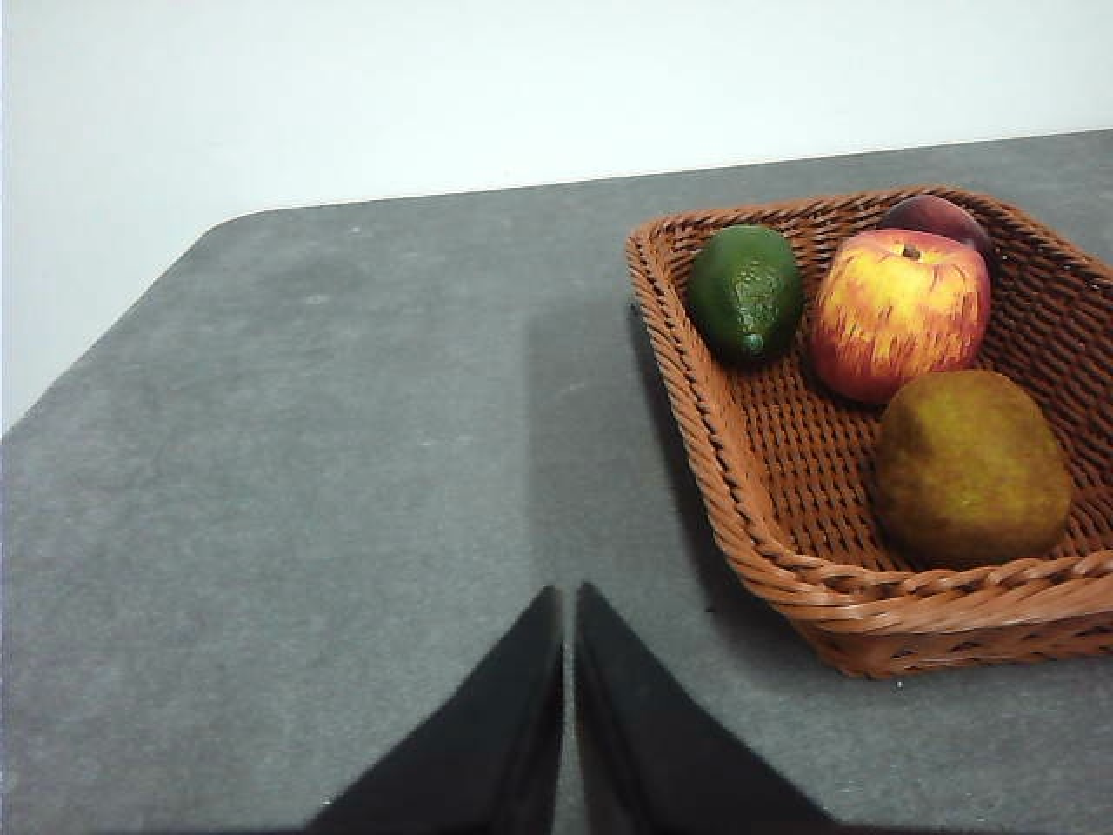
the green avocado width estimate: 5.4 centimetres
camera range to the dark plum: 36.9 centimetres
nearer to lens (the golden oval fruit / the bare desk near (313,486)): the golden oval fruit
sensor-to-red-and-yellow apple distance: 31.0 centimetres
